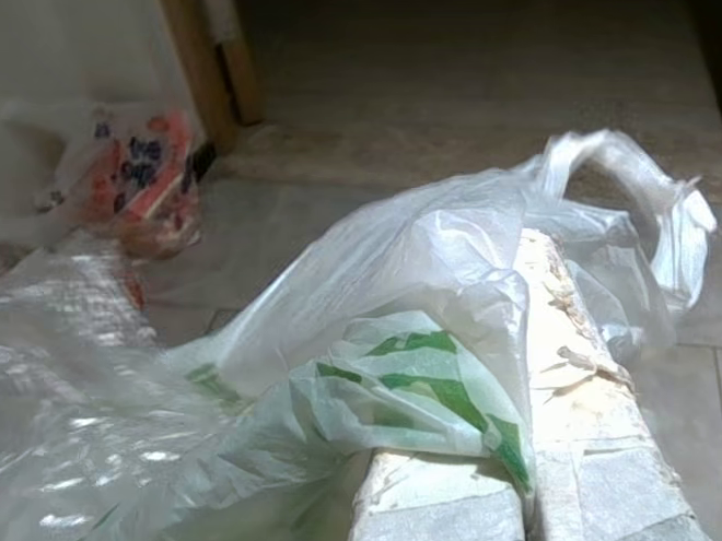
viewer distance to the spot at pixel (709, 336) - 104 centimeters.
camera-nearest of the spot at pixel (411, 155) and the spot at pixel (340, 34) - The spot at pixel (411, 155).
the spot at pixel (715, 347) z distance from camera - 103 centimeters.
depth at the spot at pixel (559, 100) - 162 centimeters.
